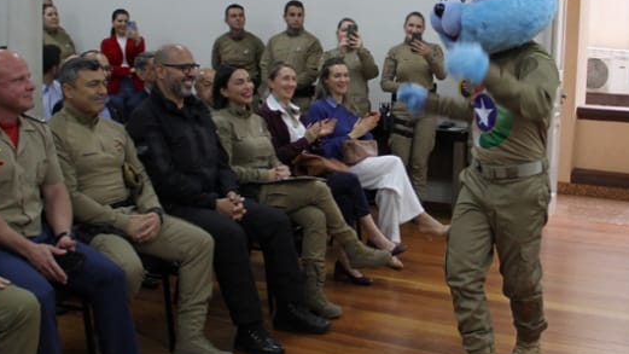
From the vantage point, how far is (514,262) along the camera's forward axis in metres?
3.57

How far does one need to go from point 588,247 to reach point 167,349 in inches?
130

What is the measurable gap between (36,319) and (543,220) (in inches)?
72.8

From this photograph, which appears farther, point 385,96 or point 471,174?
point 385,96

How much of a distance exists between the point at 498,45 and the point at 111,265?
5.27ft

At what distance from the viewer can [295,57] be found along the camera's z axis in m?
8.09

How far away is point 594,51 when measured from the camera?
11421 millimetres

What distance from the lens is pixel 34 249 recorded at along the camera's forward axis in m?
3.31

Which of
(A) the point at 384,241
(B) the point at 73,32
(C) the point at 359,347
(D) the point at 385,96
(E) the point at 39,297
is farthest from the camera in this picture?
(B) the point at 73,32

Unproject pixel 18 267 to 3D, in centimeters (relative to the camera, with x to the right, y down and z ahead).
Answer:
(-99, 30, 322)

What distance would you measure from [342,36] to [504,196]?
4348 millimetres

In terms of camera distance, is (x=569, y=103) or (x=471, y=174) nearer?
(x=471, y=174)

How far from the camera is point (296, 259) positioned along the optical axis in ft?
14.3

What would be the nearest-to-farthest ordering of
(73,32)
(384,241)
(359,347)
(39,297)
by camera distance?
(39,297), (359,347), (384,241), (73,32)

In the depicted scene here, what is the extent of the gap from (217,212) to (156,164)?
1.11 ft

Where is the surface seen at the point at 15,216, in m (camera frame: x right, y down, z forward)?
(-1.05, 0.14, 3.38)

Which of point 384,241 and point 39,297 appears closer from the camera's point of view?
point 39,297

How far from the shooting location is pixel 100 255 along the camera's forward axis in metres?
3.51

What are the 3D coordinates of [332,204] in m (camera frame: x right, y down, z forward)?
(0.09, 0.14, 4.69)

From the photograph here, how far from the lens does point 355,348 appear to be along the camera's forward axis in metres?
4.19

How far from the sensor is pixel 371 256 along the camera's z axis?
4.93m

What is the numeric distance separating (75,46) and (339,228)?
5985 millimetres

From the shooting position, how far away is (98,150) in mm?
3856
